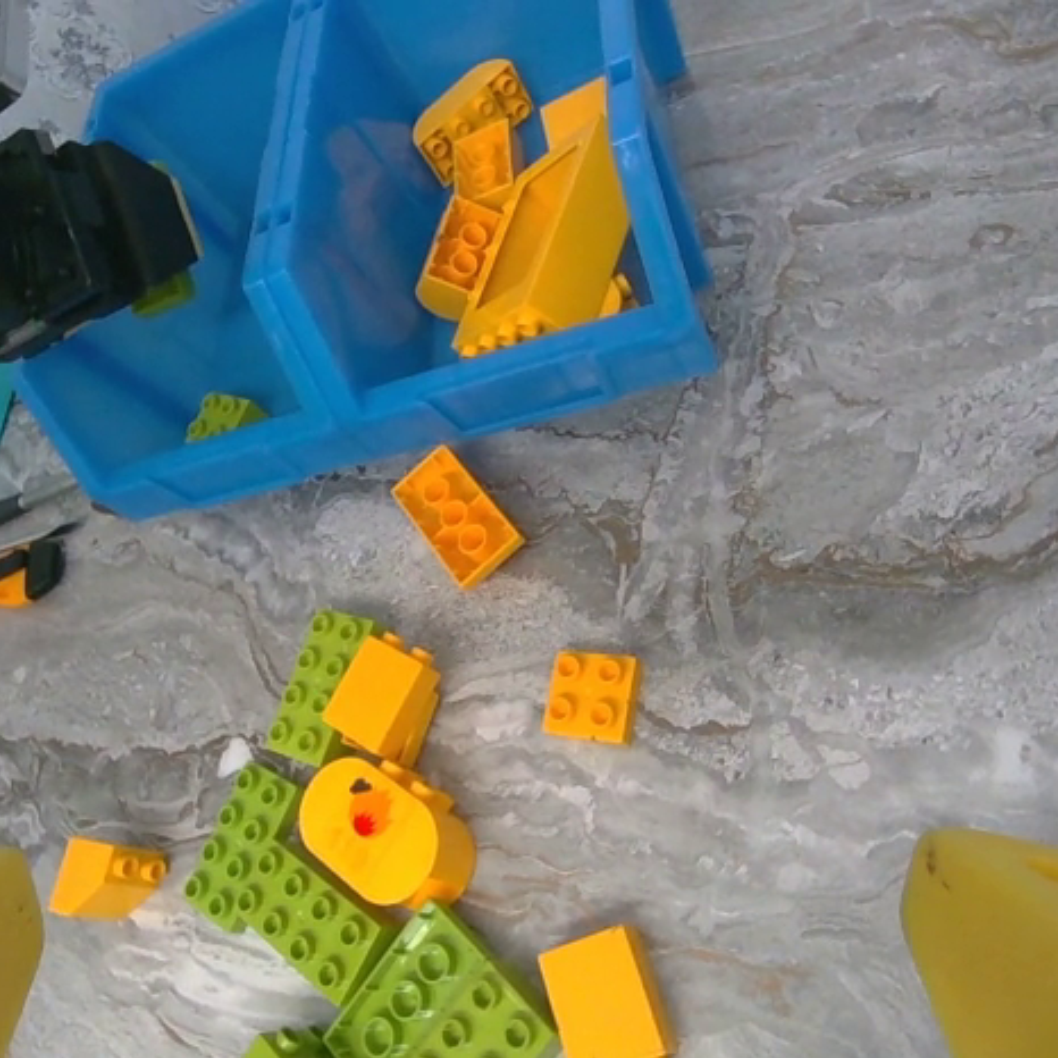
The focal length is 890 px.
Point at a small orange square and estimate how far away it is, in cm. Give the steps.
Position in the image: (591, 686)
Edges: (550, 690), (633, 701)
Span in pixels = √((633 - 550)² + (701 - 690)²) = 84 px
Physical span ≈ 3.1 cm
Distance = focal length · physical span / span in pixels = 890 · 3.1 / 84 = 32.8 cm
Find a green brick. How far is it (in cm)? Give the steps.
Position in the image: (300, 736)
Edges: (300, 762), (349, 615)
Span in pixels = √((349 - 300)² + (762 - 615)²) = 155 px
Physical span ≈ 6.3 cm
Distance = focal length · physical span / span in pixels = 890 · 6.3 / 155 = 36.2 cm
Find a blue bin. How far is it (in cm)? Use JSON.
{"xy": [284, 107], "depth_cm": 38.9}
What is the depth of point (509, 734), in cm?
34.3
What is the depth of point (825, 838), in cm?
27.8
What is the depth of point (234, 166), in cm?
53.0
